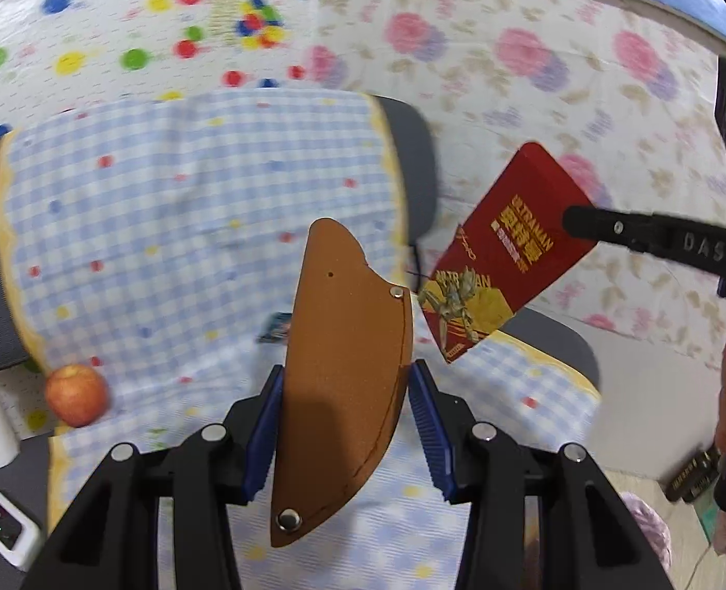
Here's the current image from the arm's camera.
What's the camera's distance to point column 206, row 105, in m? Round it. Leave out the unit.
0.32
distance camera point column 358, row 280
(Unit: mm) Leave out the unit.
145
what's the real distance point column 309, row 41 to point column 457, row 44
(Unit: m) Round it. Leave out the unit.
0.38
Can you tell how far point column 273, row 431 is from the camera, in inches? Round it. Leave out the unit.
4
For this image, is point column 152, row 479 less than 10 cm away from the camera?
Yes
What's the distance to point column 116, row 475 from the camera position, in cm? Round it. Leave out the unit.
5
